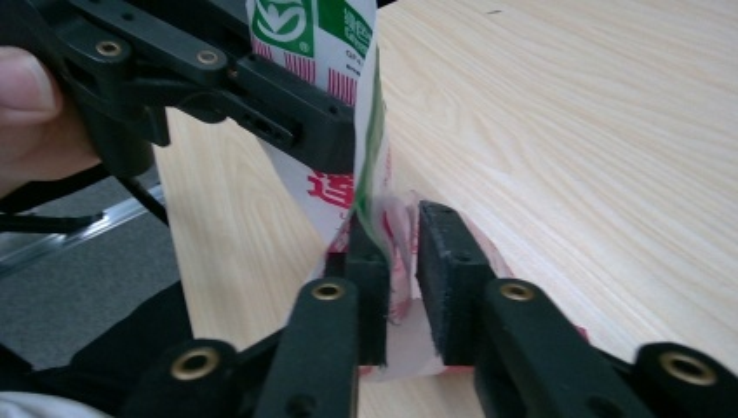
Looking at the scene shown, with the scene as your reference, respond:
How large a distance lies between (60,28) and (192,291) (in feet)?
0.644

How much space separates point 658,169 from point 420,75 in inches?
8.17

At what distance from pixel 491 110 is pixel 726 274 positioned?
0.184m

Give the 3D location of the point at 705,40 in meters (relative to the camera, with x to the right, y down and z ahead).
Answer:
(0.284, -0.141, 0.318)

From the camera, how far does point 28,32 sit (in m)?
0.097

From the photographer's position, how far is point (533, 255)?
0.747ft

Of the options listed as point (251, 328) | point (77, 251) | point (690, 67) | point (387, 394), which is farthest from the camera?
point (77, 251)

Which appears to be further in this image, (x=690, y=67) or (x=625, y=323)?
(x=690, y=67)

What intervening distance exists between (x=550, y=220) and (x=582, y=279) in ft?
0.140

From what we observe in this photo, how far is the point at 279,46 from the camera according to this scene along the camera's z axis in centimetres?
10.3

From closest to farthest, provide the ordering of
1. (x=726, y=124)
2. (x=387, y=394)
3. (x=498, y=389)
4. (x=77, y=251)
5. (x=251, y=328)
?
(x=498, y=389), (x=387, y=394), (x=251, y=328), (x=726, y=124), (x=77, y=251)

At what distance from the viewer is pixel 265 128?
10.6 cm

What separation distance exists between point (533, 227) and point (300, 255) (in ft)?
0.503

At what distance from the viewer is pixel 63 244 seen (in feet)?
3.939

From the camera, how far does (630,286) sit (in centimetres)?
20.6

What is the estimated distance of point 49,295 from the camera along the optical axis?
1.099 meters

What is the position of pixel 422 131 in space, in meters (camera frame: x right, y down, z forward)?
(0.044, -0.064, 0.312)

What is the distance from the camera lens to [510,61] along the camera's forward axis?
13.70 inches

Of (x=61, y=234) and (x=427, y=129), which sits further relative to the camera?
(x=61, y=234)

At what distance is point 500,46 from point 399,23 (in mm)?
124

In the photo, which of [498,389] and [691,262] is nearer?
[498,389]

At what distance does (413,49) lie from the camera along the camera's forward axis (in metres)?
0.390

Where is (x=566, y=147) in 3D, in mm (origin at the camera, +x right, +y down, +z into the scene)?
(144, -45, 274)
